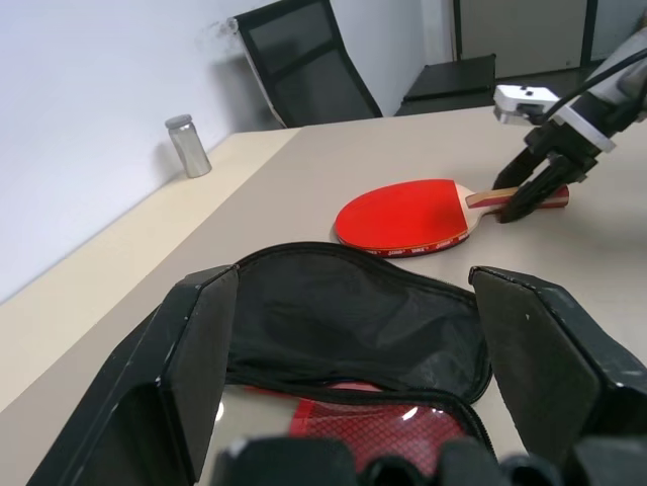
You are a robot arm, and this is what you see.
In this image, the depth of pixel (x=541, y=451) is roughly 72 millimetres.
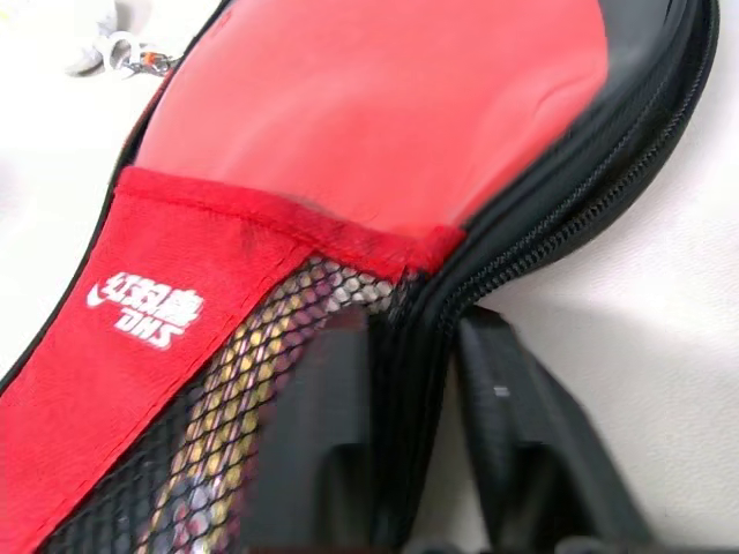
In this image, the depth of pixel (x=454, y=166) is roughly 106 millimetres.
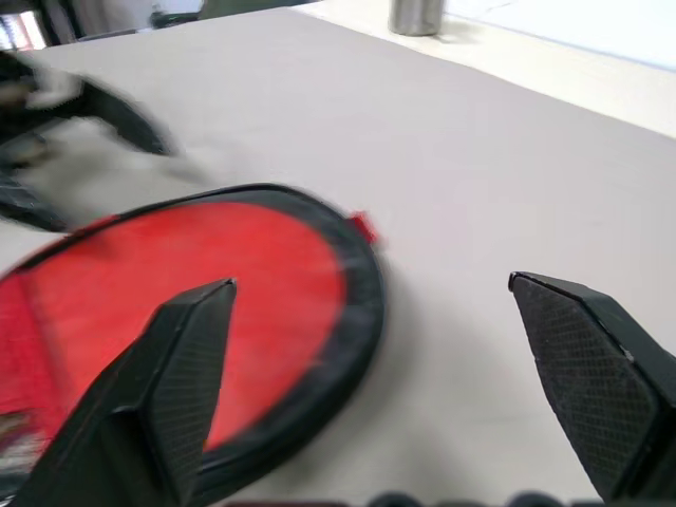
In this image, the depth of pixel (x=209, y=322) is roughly 83 millimetres.
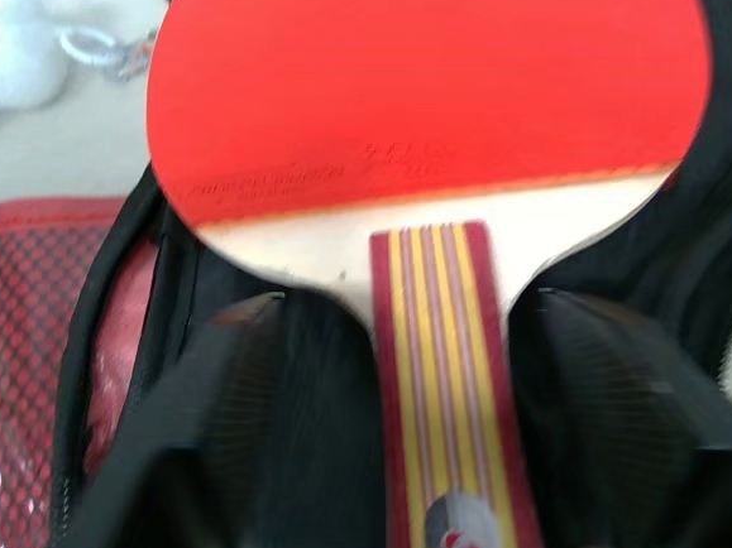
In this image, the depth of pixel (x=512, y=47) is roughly 120 millimetres.
